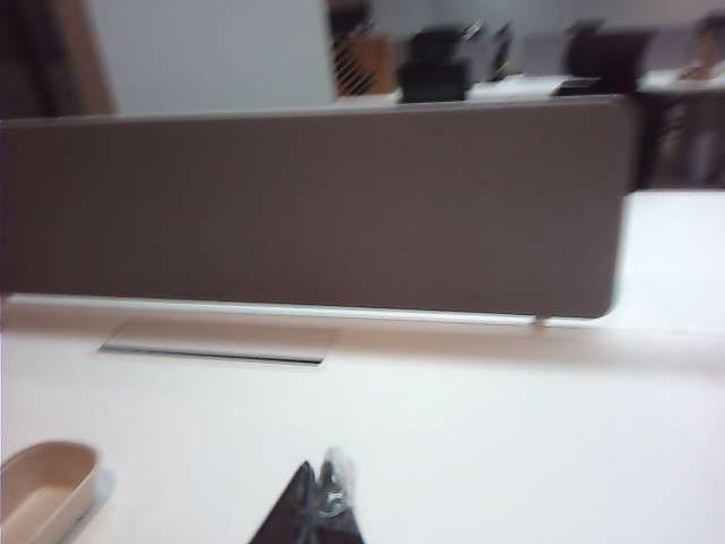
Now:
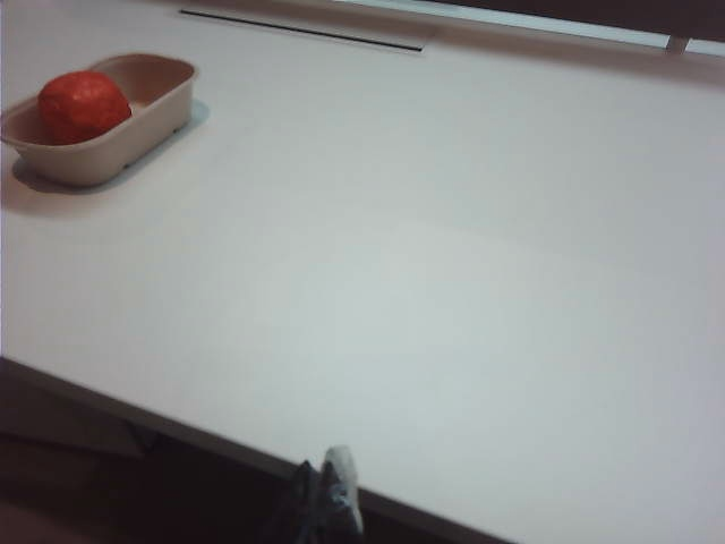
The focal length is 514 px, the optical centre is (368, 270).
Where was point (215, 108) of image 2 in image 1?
[121, 475]
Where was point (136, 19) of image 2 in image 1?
[57, 366]
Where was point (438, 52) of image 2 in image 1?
[337, 361]
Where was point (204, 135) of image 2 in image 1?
[106, 517]
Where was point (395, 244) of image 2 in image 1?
out of view
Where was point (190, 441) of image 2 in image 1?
out of view
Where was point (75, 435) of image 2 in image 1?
out of view
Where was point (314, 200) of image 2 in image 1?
out of view
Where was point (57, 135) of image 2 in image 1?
out of view
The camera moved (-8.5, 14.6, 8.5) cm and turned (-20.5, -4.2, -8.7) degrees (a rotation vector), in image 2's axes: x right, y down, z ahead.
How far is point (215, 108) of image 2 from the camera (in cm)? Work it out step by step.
Match in image 1: (121, 475)
Lens distortion: small
With the camera's turn undone = (121, 475) rotated by (20.5, 4.2, 8.7) degrees = (167, 246)
Disparity in y = 246 - 108 = 138 px
Pixels from centre = 246 - 270 = -24 px
Depth = (focal length * move down - pixels from centre * move ahead) / disparity = (514 * 14.6 - (-24) * 8.5) / 138 = (7504.4 - (-204)) / 138 = 7708.4 / 138 = 55.9 cm
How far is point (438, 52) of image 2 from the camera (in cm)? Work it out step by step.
Match in image 1: (337, 361)
Lens distortion: small
With the camera's turn undone = (337, 361) rotated by (20.5, 4.2, 8.7) degrees = (376, 173)
Disparity in y = 173 - 52 = 121 px
Pixels from centre = 173 - 270 = -97 px
Depth = (focal length * move down - pixels from centre * move ahead) / disparity = (514 * 14.6 - (-97) * 8.5) / 121 = (7504.4 - (-824.5)) / 121 = 8328.9 / 121 = 68.8 cm
